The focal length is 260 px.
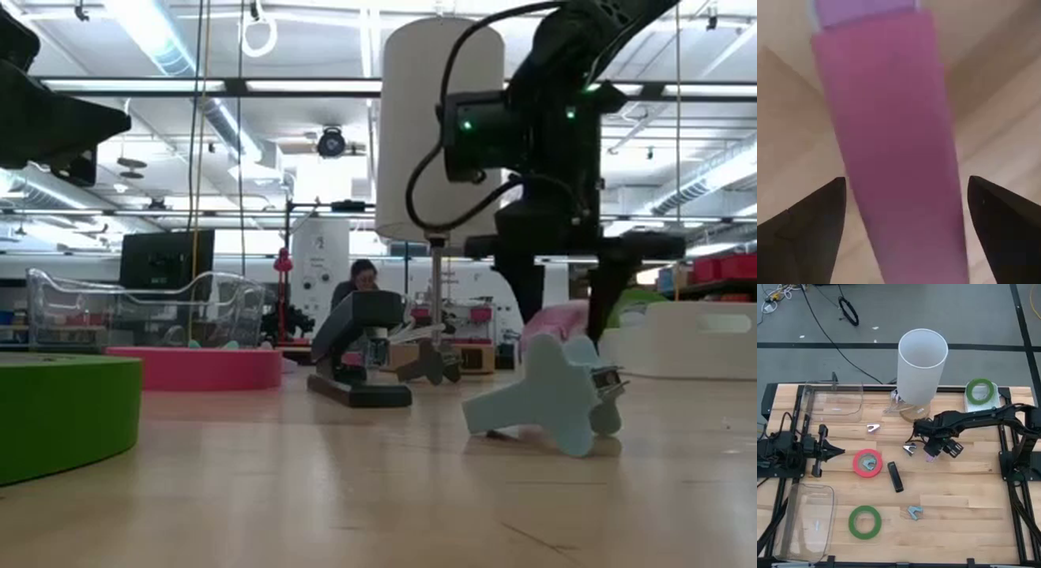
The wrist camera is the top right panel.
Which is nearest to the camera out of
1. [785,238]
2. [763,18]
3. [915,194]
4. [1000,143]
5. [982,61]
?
[785,238]

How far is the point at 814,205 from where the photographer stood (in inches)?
2.95

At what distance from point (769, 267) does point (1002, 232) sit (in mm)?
67

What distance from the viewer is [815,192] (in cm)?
8.6

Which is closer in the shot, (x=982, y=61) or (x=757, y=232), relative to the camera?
(x=757, y=232)

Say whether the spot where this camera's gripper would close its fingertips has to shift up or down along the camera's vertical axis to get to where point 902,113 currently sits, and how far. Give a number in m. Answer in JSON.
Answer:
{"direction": "up", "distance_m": 0.027}

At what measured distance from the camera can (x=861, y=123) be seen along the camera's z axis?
0.069 metres

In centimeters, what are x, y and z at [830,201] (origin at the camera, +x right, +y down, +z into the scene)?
(-2.2, 1.9, 8.1)

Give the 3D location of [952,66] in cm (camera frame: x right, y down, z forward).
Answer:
(2.6, -3.6, 12.5)

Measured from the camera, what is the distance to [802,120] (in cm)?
12.5

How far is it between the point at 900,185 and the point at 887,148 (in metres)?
0.012

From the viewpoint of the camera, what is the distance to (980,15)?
11.6 centimetres

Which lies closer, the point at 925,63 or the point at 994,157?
the point at 925,63

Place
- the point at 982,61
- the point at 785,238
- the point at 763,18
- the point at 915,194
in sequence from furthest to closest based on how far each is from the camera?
the point at 982,61
the point at 763,18
the point at 915,194
the point at 785,238

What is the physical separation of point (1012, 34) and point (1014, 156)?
73mm

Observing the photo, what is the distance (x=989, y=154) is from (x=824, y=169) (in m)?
0.097

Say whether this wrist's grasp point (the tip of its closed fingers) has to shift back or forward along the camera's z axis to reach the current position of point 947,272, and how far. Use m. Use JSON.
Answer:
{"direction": "back", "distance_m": 0.020}

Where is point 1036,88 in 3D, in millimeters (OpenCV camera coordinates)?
(73, -28, 140)

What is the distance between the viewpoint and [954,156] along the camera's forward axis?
0.079 meters

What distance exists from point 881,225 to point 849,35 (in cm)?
5.6

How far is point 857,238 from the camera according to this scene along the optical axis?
0.173m

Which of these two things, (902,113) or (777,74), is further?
(777,74)

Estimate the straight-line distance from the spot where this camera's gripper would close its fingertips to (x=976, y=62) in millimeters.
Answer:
69

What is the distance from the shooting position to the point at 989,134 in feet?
0.489

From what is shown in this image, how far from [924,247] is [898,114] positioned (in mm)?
45

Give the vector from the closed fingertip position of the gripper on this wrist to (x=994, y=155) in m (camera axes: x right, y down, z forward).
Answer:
(0.053, -0.011, 0.048)

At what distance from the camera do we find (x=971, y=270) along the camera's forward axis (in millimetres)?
215
